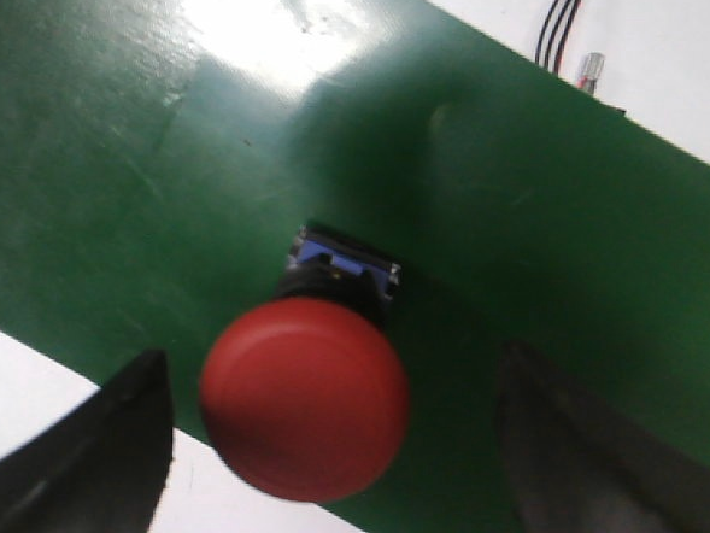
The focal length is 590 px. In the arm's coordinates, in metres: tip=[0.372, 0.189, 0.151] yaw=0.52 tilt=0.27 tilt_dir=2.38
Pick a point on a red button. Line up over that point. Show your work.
Red button: pixel (305, 387)
Spot straight below the gripper: (347, 392)
Error right in the image ≈ -0.006 m
Error up in the image ≈ 0.006 m
Image right, in the arm's axes = (cos(yaw), sin(yaw)) = (cos(0.52), sin(0.52)) = (0.868, 0.497)
Image up, in the arm's axes = (-sin(yaw), cos(yaw)) = (-0.497, 0.868)
Move = error right × image right + error up × image up = -0.006 × (0.868, 0.497) + 0.006 × (-0.497, 0.868) = (-0.008, 0.002) m
New position = tip + move = (0.372, 0.189) + (-0.008, 0.002) = (0.364, 0.191) m
Length of the move = √((-0.008)² + 0.002²) = 0.008 m
Lined up already (within 0.02 m)? 0.008 < 0.02, so yes
